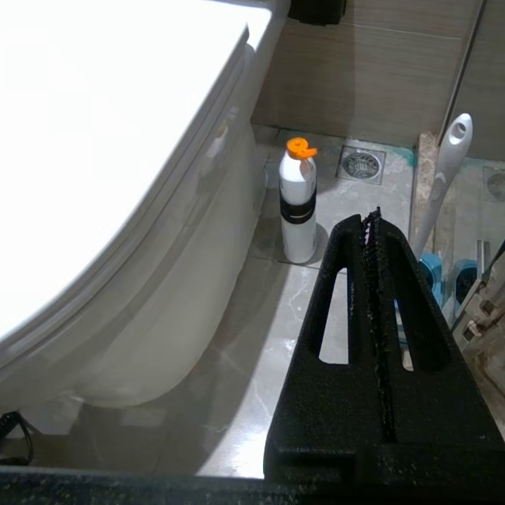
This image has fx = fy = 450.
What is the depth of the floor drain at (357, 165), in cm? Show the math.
True size ≈ 7.8 cm
Edge pixels: (342, 165), (379, 165)
Size in the image = 379 - 342 = 37 px
Depth = focal length * true size / size in the image = 450 * 7.8 / 37 = 94.9 cm
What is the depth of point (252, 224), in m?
0.82
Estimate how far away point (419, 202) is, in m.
0.84
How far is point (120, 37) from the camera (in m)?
0.50
